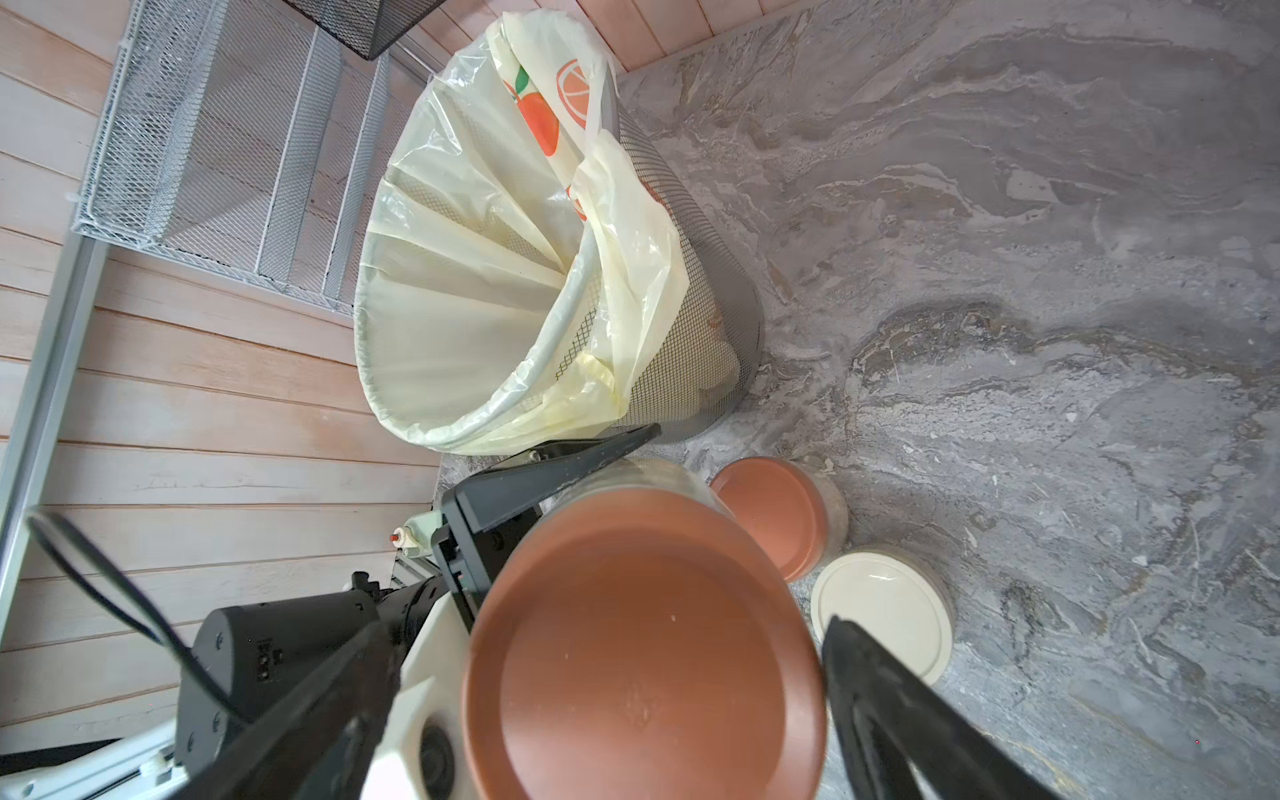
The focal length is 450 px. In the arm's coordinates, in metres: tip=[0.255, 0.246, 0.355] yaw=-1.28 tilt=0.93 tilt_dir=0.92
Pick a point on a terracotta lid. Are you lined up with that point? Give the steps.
Terracotta lid: pixel (642, 685)
Spot straight below the gripper: (617, 649)
Error right in the image ≈ 0.007 m
Error up in the image ≈ -0.005 m
Image right, in the arm's axes = (cos(yaw), sin(yaw)) = (cos(-1.28), sin(-1.28)) = (0.287, -0.958)
Image up, in the arm's axes = (-sin(yaw), cos(yaw)) = (0.958, 0.287)
Move = error right × image right + error up × image up = 0.007 × (0.287, -0.958) + (-0.005) × (0.958, 0.287) = (-0.003, -0.008) m
Goal = tip + move = (0.255, 0.246) + (-0.003, -0.008) = (0.252, 0.238) m
Length of the move = √((-0.003)² + (-0.008)²) = 0.009 m
Lined up (within 0.02 m)? 0.009 < 0.02, so yes
